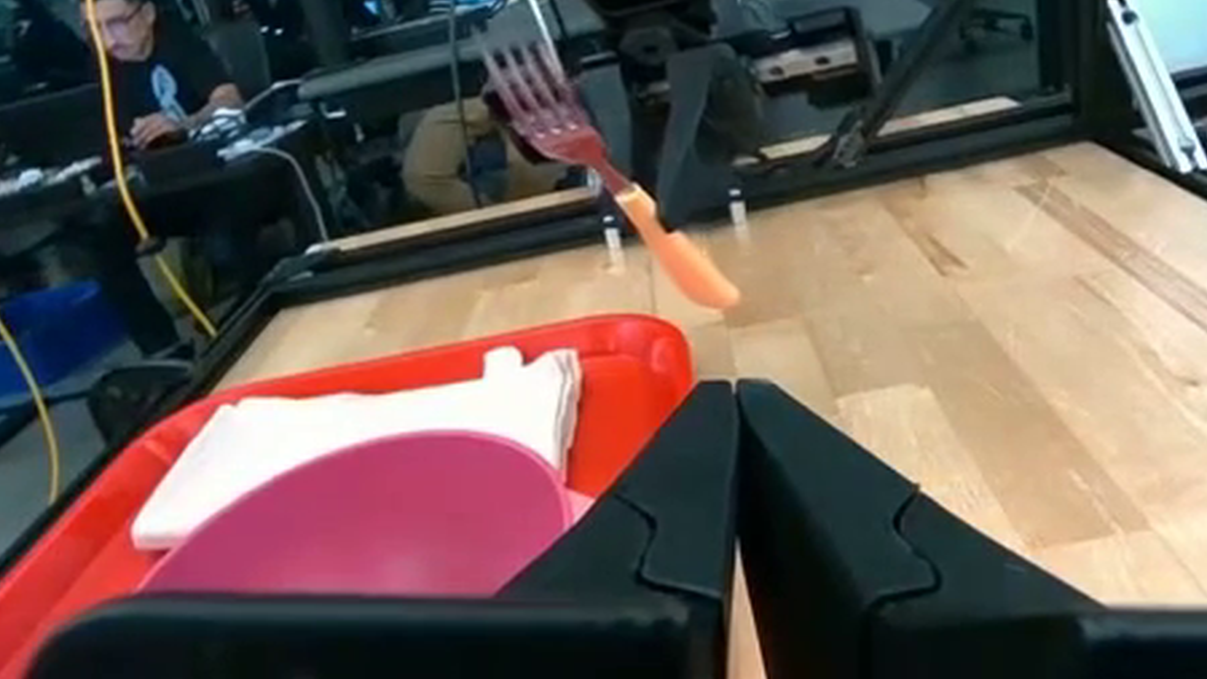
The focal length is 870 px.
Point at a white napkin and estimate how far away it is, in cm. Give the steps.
Position in the image: (269, 436)
Edges: (159, 483), (577, 398)
Span in pixels = √((577 - 159)² + (483 - 398)²) = 427 px
Physical span ≈ 23.9 cm
Distance from the camera = focal length · physical span / span in pixels = 870 · 23.9 / 427 = 48.7 cm
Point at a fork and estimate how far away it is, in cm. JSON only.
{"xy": [567, 148], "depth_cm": 40.9}
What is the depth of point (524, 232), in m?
0.80
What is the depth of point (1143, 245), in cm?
53.6
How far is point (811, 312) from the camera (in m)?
0.55
